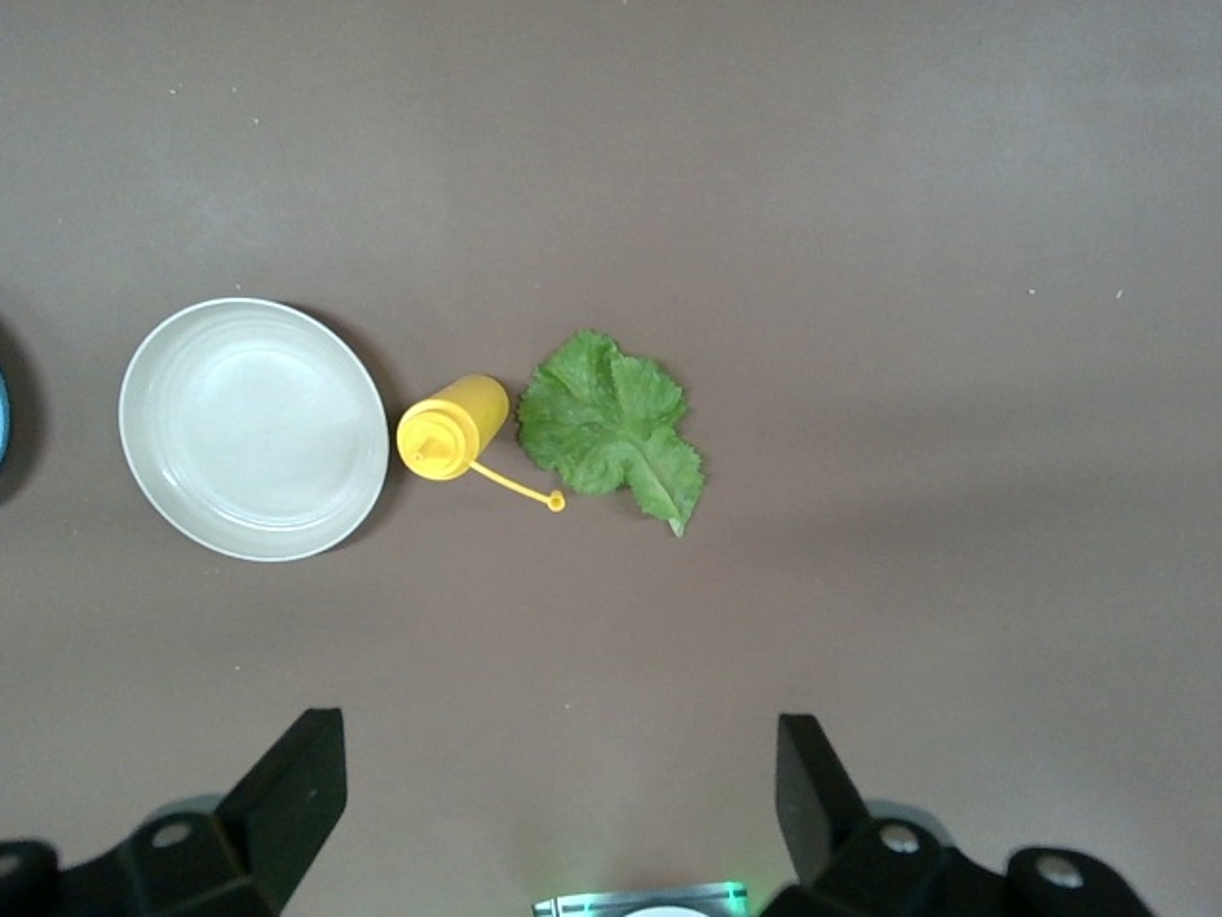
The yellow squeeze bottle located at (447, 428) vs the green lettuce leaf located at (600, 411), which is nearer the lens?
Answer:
The yellow squeeze bottle, by the look of it.
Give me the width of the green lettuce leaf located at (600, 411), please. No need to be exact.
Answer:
Best guess: 14 cm.
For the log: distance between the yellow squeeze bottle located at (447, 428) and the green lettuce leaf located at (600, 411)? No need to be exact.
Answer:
I'd say 16 cm.
